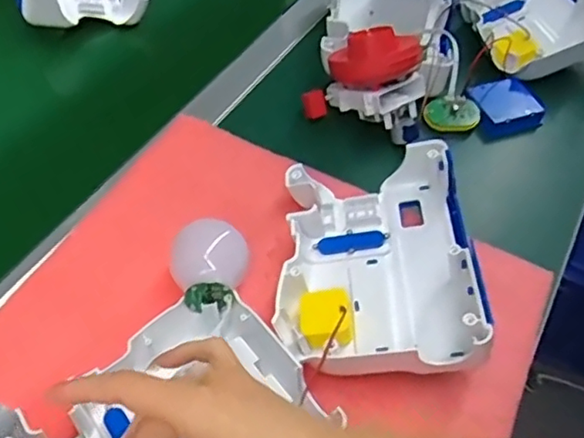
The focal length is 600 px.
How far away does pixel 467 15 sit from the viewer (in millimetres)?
691

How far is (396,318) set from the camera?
0.445m

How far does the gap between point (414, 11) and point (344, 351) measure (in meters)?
0.387

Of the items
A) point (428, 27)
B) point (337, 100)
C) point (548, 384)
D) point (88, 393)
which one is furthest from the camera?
point (548, 384)

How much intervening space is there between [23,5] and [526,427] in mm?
1108

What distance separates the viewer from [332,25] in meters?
0.639

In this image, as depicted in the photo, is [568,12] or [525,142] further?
[568,12]

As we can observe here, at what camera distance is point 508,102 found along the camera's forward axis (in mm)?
620

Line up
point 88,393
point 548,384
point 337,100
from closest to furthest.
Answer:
point 88,393 < point 337,100 < point 548,384

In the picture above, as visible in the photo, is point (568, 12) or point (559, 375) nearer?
point (568, 12)

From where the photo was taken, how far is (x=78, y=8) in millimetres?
659

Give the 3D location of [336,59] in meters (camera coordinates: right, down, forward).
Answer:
(0.042, -0.151, 0.573)

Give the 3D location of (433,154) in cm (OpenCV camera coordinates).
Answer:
(11.1, -5.1, 47.7)

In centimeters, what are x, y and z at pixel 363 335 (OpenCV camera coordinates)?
(5.2, 8.5, 44.0)

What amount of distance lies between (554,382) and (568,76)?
76.7 centimetres

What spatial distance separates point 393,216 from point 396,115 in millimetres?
127

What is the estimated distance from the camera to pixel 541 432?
117.1cm

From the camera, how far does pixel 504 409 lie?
0.422m

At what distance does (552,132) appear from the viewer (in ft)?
2.069

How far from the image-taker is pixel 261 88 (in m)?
0.751

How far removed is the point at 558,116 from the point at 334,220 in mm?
297

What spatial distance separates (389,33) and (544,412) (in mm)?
935
